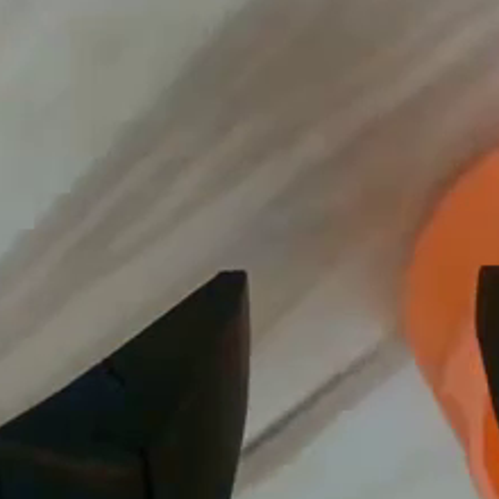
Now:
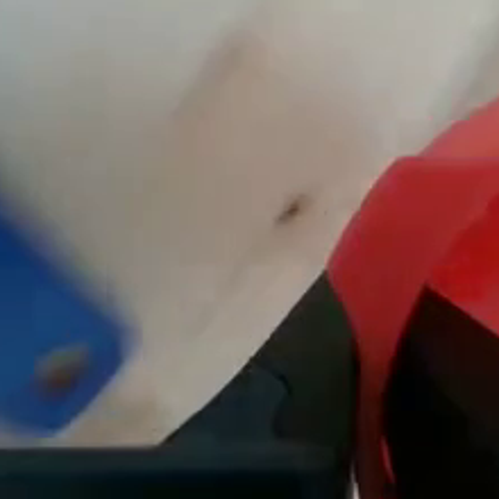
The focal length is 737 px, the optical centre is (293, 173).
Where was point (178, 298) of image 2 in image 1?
out of view
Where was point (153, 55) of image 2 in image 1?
out of view
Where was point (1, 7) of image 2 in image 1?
out of view
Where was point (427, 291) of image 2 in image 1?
on the gripper
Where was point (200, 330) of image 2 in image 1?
out of view
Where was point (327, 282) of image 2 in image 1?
on the gripper
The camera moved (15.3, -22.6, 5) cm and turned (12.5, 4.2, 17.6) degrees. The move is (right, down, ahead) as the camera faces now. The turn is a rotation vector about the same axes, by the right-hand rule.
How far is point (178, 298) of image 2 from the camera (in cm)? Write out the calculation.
Match in image 1: out of view, so can't triangulate
Depth ~ 15.4 cm
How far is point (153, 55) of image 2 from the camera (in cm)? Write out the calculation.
Match in image 1: out of view, so can't triangulate
Depth ~ 14.9 cm
